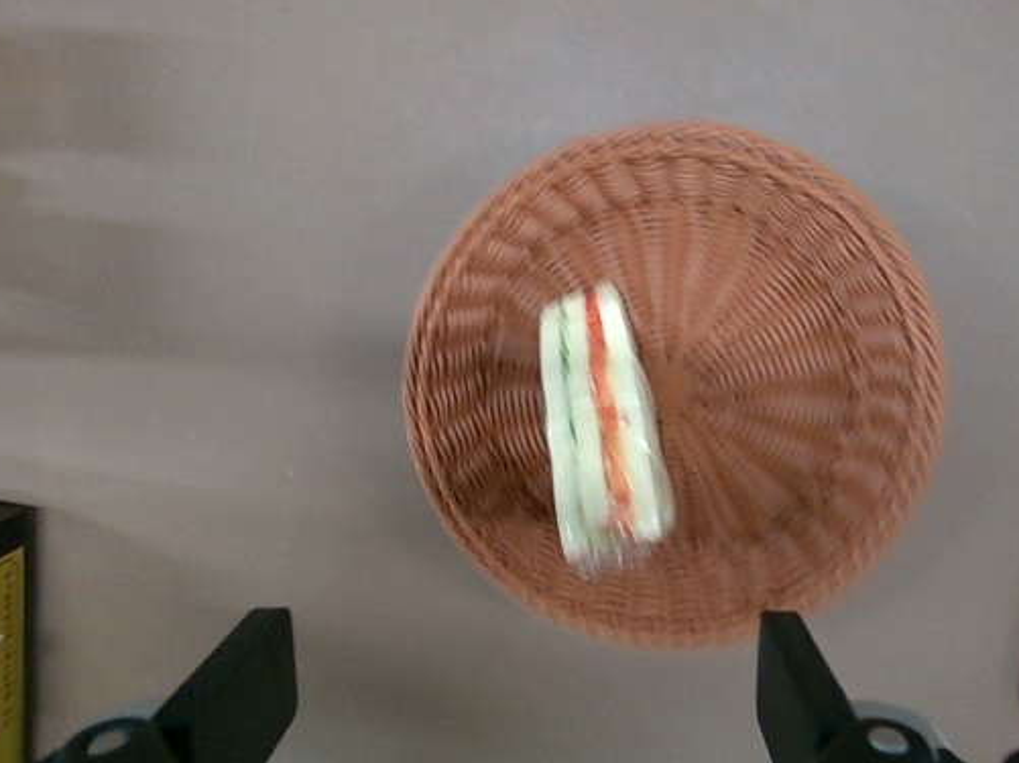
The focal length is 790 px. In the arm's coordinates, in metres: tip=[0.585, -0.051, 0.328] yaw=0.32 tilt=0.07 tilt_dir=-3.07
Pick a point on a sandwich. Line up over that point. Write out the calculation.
Sandwich: pixel (603, 424)
Spot straight below the gripper: (595, 401)
Offset right in the picture ≈ 0.004 m
Offset up in the picture ≈ -0.011 m
Picture right, in the arm's axes = (cos(yaw), sin(yaw)) = (cos(0.32), sin(0.32)) = (0.949, 0.315)
Picture up, in the arm's axes = (-sin(yaw), cos(yaw)) = (-0.315, 0.949)
Move = offset right × picture right + offset up × picture up = 0.004 × (0.949, 0.315) + (-0.011) × (-0.315, 0.949) = (0.007, -0.009) m
New position = tip + move = (0.585, -0.051) + (0.007, -0.009) = (0.592, -0.060) m
Length of the move = √(0.007² + (-0.009)²) = 0.011 m
Lined up already (within 0.02 m)? 0.011 < 0.02, so yes
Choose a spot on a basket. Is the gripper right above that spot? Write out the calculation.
Basket: pixel (790, 381)
Spot straight below the gripper: (595, 401)
Offset right in the picture ≈ 0.110 m
Offset up in the picture ≈ -0.002 m
Picture right, in the arm's axes = (cos(yaw), sin(yaw)) = (cos(0.32), sin(0.32)) = (0.949, 0.315)
Picture up, in the arm's axes = (-sin(yaw), cos(yaw)) = (-0.315, 0.949)
Move = offset right × picture right + offset up × picture up = 0.110 × (0.949, 0.315) + (-0.002) × (-0.315, 0.949) = (0.105, 0.033) m
New position = tip + move = (0.585, -0.051) + (0.105, 0.033) = (0.690, -0.018) m
Length of the move = √(0.105² + 0.033²) = 0.110 m
Lined up (within 0.02 m)? 0.110 ≥ 0.02, so no
